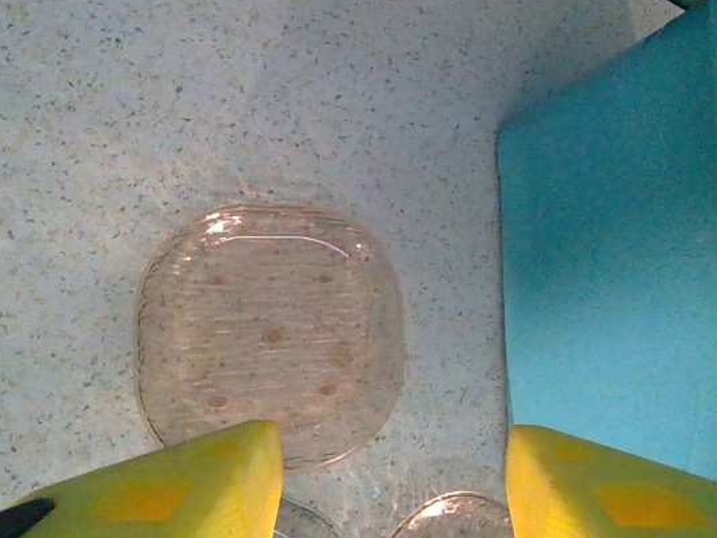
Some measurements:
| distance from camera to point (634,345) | 10 in |
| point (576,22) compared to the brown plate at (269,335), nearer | the brown plate at (269,335) |
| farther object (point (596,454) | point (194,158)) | point (194,158) |
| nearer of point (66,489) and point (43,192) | point (66,489) |
